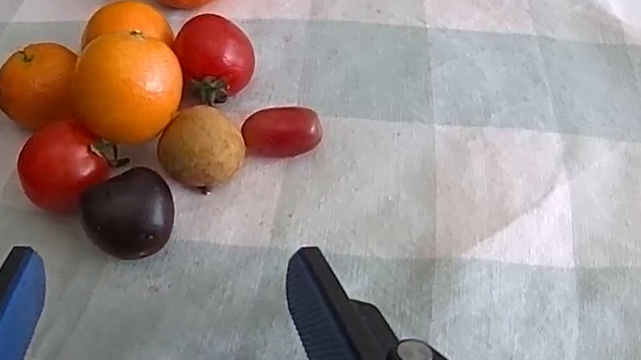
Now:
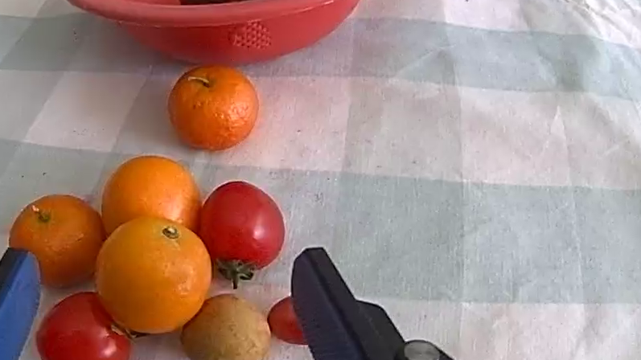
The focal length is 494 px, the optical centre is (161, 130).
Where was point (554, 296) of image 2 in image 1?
[527, 123]
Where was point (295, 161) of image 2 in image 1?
[264, 12]
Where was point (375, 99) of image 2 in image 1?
out of view
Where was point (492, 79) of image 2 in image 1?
out of view
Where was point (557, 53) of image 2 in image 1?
out of view
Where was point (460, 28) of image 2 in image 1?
out of view
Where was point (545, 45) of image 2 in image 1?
out of view
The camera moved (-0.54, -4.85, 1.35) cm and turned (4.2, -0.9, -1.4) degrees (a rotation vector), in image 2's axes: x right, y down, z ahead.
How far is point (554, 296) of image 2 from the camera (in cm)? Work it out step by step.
In image 1: (527, 123)
Lens distortion: too large to triangulate
Depth ≈ 12.9 cm
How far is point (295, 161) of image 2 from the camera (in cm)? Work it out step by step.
In image 1: (264, 12)
Lens distortion: small
Corrected for the turn = (264, 12) rotated by (-4.2, 0.9, 1.4) degrees = (273, 52)
Disparity in y = 52 - 161 = -109 px
Pixels from centre = 52 - 130 = -78 px
Depth = (focal length × move down - pixels from centre × move ahead) / disparity = (494 × (-4.85) - (-78) × 1.35) / (-109) = (-2395.9 - (-105.3)) / (-109) = -2290.6 / (-109) = 21.0 cm
